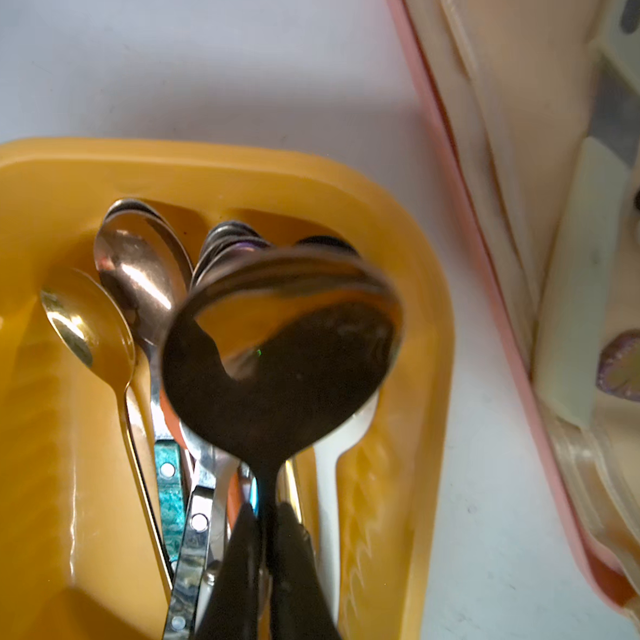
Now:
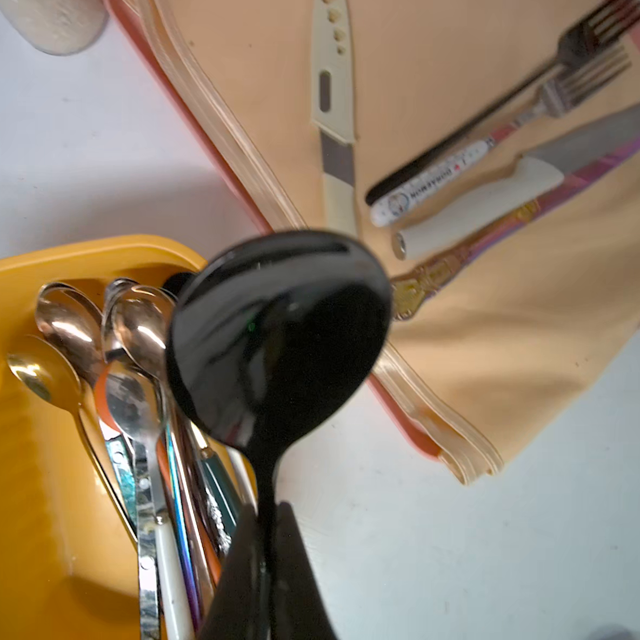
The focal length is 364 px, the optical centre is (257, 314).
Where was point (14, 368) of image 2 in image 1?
[49, 313]
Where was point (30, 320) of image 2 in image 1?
[86, 248]
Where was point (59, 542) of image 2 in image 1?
[65, 544]
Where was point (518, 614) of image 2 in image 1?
out of view
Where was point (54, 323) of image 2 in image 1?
[120, 264]
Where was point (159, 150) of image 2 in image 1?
[328, 31]
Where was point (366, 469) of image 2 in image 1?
[496, 577]
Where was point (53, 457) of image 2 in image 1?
[77, 436]
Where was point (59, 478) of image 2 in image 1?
[80, 466]
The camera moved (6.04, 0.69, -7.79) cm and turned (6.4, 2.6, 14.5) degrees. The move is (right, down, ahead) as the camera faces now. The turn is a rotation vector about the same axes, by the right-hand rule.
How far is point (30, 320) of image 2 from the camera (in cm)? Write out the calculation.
Same point in image 1: (86, 248)
Lens distortion: small
Corrected for the turn = (86, 248) rotated by (-6.4, -2.6, -14.5) degrees = (61, 335)
Shift in x = 61 - 30 = 31 px
Pixels from centre = 61 - 257 = -196 px
Depth = (focal length * move right - pixels from centre * move ahead) / shift = (364 * 6.04 - (-196) * (-7.79)) / 31 = (2198.56 - 1526.84) / 31 = 671.72 / 31 = 21.7 cm
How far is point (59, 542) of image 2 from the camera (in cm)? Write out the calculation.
Same point in image 1: (65, 544)
Lens distortion: small, but non-square pixels can throw off triangulation
Depth ~ 24.2 cm
